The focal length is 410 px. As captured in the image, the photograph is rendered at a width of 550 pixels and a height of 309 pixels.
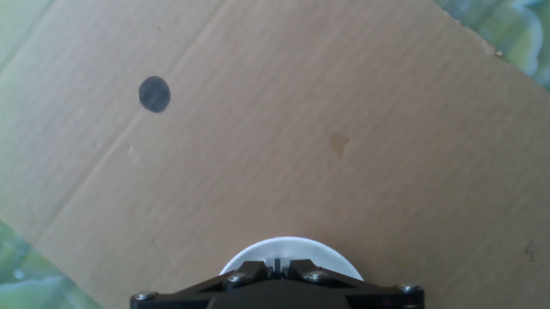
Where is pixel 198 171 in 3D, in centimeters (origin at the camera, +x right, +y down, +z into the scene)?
(-4.9, 1.1, 26.9)

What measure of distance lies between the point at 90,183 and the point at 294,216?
0.136 metres

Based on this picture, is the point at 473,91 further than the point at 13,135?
No

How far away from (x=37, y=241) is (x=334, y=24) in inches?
9.49

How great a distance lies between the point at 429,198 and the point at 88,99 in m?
0.227

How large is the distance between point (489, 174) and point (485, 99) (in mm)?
46

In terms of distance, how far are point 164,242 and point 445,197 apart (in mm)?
182

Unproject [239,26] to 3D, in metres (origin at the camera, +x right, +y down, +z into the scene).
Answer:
(-0.022, -0.081, 0.261)

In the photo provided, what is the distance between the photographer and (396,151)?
0.844 feet

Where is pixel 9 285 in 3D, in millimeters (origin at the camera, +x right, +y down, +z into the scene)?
(-181, 90, 289)

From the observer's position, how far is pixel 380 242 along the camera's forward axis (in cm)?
26.1

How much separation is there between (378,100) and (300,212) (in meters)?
0.086

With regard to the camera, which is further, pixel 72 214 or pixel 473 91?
pixel 72 214

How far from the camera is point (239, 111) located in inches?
10.41

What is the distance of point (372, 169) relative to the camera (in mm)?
259

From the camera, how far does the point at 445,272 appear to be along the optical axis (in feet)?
0.848

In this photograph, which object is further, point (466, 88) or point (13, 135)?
point (13, 135)

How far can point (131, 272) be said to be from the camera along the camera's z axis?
27.8 centimetres

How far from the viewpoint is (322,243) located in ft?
0.866

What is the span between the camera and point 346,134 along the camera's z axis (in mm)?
259

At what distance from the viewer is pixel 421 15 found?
252 mm
